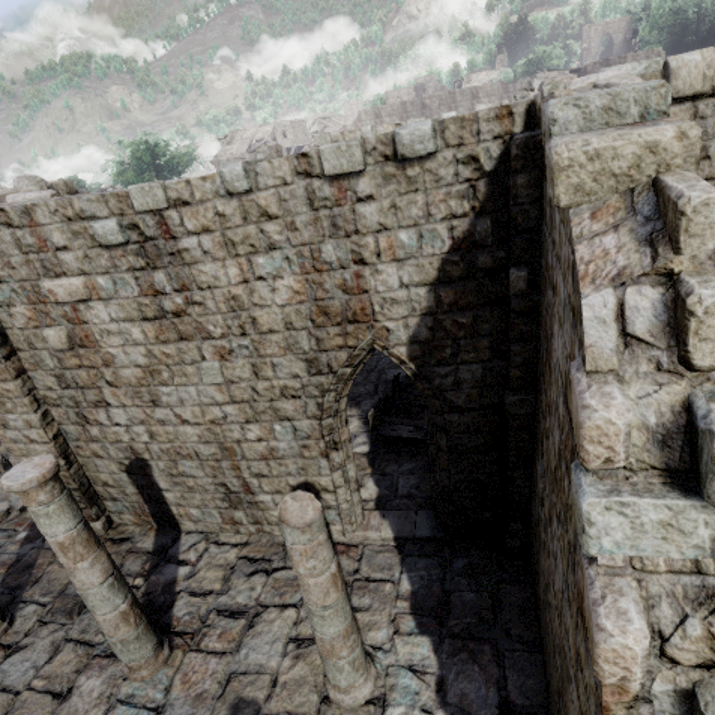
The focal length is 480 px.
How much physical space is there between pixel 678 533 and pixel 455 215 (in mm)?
4898

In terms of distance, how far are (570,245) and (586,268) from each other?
46 cm

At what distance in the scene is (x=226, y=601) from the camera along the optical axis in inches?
336

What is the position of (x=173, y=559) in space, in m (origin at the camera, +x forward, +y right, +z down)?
(9.73, -3.74, 4.13)

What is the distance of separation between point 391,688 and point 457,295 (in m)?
5.63

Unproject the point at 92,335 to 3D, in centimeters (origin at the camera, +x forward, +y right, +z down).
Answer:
(853, -460, -36)

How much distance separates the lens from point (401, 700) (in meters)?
6.40

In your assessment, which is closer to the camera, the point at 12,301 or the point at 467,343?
the point at 467,343

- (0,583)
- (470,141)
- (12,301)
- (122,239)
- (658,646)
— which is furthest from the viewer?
(0,583)

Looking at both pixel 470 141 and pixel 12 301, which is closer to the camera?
pixel 470 141

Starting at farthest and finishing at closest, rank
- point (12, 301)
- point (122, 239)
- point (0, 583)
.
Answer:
point (0, 583) > point (12, 301) > point (122, 239)

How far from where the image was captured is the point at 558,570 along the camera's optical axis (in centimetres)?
404

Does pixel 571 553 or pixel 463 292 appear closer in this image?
pixel 571 553

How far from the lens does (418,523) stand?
30.1ft

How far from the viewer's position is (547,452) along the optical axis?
4981 mm

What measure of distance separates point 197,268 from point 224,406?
2.49m

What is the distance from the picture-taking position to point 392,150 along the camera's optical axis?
618cm

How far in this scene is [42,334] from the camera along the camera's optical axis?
8.73 meters

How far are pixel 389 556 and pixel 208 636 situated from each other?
3.36 metres

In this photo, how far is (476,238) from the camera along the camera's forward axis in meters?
6.35

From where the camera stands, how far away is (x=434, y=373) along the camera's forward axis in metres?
7.35

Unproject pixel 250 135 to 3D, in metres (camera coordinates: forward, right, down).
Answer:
(66.14, -14.22, -29.45)

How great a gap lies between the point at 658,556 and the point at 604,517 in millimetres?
344
